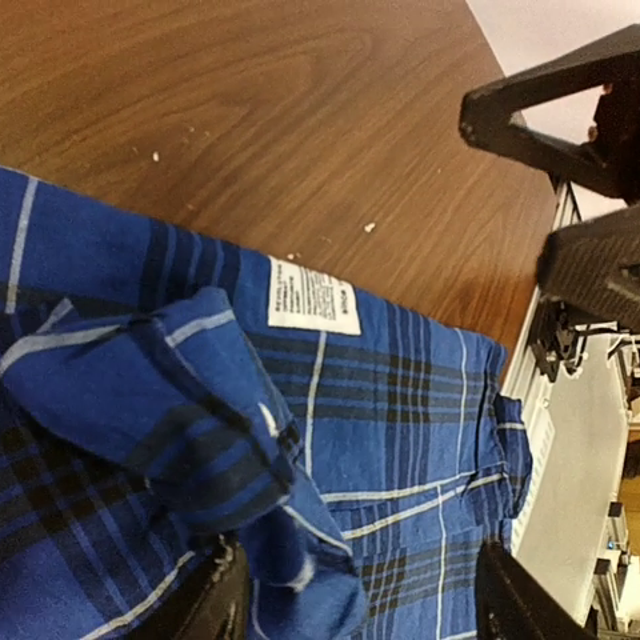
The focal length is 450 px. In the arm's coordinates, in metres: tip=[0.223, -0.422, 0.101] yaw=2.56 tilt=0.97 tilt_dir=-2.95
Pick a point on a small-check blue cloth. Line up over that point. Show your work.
Small-check blue cloth: pixel (122, 412)
Where the gripper would land: (284, 540)
Offset right in the image ≈ -0.040 m
Offset up in the image ≈ 0.034 m
Image right, in the arm's axes = (cos(yaw), sin(yaw)) = (cos(2.56), sin(2.56)) = (-0.836, 0.549)
Image up, in the arm's axes = (-sin(yaw), cos(yaw)) = (-0.549, -0.836)
Move = offset right × image right + offset up × image up = -0.040 × (-0.836, 0.549) + 0.034 × (-0.549, -0.836) = (0.015, -0.050) m
New position = tip + move = (0.223, -0.422) + (0.015, -0.050) = (0.238, -0.472) m
Distance to move = √(0.015² + (-0.050)²) = 0.052 m
Lined up to begin with (within 0.02 m)? 0.052 ≥ 0.02, so no
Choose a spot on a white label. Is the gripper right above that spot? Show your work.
White label: pixel (308, 299)
Where the gripper would land: (284, 540)
Offset right in the image ≈ 0.042 m
Offset up in the image ≈ 0.084 m
Image right, in the arm's axes = (cos(yaw), sin(yaw)) = (cos(2.56), sin(2.56)) = (-0.836, 0.549)
Image up, in the arm's axes = (-sin(yaw), cos(yaw)) = (-0.549, -0.836)
Move = offset right × image right + offset up × image up = 0.042 × (-0.836, 0.549) + 0.084 × (-0.549, -0.836) = (-0.081, -0.047) m
New position = tip + move = (0.223, -0.422) + (-0.081, -0.047) = (0.142, -0.469) m
Distance to move = √((-0.081)² + (-0.047)²) = 0.094 m
Lined up (within 0.02 m)? 0.094 ≥ 0.02, so no
